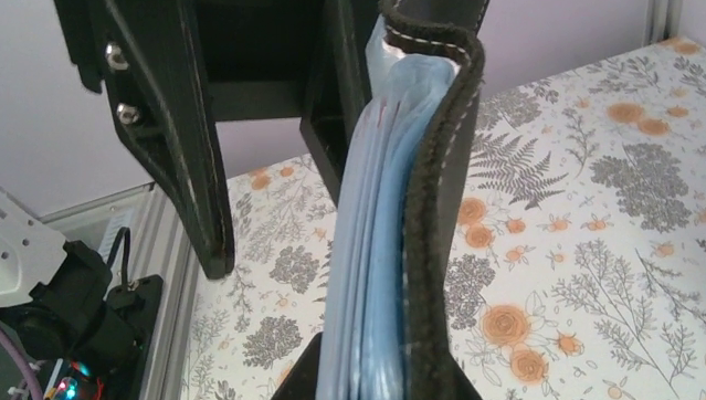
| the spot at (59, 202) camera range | 76.9 centimeters. |
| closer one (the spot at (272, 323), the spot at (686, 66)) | The spot at (272, 323). |
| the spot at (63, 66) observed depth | 62.3 centimeters. |
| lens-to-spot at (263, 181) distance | 68.0 centimeters. |
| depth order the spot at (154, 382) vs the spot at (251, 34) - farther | The spot at (154, 382). |
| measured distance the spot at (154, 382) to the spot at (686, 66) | 72.9 centimeters. |
